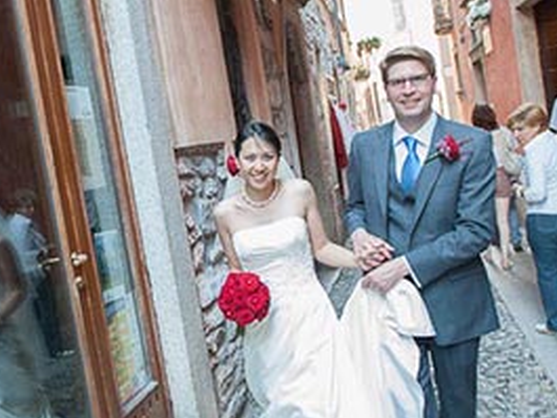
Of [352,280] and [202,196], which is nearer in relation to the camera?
[202,196]

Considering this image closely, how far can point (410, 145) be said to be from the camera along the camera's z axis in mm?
2718

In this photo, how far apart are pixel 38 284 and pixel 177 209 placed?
0.82 meters

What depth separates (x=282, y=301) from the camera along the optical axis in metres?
2.93

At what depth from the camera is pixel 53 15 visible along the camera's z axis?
2999mm

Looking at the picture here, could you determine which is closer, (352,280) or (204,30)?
(204,30)

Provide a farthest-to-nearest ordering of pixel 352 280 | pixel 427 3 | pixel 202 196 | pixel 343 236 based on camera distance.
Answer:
1. pixel 427 3
2. pixel 343 236
3. pixel 352 280
4. pixel 202 196

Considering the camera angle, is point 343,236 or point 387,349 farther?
point 343,236

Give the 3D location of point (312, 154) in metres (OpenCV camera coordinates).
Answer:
(0.43, -0.77, 10.18)

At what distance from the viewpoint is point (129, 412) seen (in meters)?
3.07

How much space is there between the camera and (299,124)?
34.1 feet

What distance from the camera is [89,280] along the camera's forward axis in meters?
2.98

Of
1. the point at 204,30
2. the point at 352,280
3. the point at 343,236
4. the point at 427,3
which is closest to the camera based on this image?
the point at 204,30

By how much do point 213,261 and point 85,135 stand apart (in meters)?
1.16

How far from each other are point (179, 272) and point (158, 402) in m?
0.63

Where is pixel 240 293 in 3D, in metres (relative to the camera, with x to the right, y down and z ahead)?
(-0.14, 0.30, 2.58)

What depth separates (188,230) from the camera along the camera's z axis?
12.1ft

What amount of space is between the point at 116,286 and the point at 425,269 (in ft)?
4.74

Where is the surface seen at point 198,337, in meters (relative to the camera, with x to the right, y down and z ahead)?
(-0.41, 0.64, 3.55)

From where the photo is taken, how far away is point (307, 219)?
10.3 ft

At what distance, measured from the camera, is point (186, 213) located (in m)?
3.69

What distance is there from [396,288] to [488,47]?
9.57 m

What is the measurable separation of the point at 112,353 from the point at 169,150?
3.29 ft
